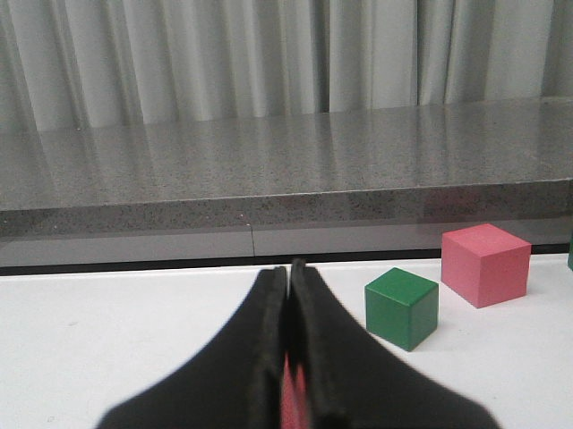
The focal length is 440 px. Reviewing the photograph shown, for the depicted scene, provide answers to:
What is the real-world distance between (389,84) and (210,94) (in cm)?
45.9

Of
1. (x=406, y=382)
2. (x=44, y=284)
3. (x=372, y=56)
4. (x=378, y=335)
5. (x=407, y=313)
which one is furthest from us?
(x=372, y=56)

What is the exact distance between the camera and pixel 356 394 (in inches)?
2.45

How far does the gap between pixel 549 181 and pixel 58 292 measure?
60.4 centimetres

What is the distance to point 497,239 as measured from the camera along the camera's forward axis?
18.18 inches

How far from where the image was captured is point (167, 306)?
0.51 m

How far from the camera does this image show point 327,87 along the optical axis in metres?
1.15

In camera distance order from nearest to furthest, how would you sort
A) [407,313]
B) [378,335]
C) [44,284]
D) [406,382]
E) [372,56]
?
[406,382] < [407,313] < [378,335] < [44,284] < [372,56]

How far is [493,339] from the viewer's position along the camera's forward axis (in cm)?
40.5

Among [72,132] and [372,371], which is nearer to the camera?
[372,371]

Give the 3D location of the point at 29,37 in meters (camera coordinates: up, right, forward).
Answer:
(0.400, -0.653, 1.123)

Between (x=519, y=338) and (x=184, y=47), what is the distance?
997 mm

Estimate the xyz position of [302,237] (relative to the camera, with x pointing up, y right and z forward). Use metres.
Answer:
(-0.055, 0.019, 0.568)

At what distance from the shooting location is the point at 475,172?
559 millimetres

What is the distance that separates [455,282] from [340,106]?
74.0cm

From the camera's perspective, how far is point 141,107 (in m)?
1.16

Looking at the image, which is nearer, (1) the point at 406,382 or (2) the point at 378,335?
(1) the point at 406,382

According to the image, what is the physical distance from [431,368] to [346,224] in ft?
0.69

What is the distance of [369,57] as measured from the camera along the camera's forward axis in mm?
1111

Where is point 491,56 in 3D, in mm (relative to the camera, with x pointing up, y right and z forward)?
(348, 514, 1117)

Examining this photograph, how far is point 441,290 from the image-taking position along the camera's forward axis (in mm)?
486

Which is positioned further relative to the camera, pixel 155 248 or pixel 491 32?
pixel 491 32

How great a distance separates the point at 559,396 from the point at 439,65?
0.90 metres
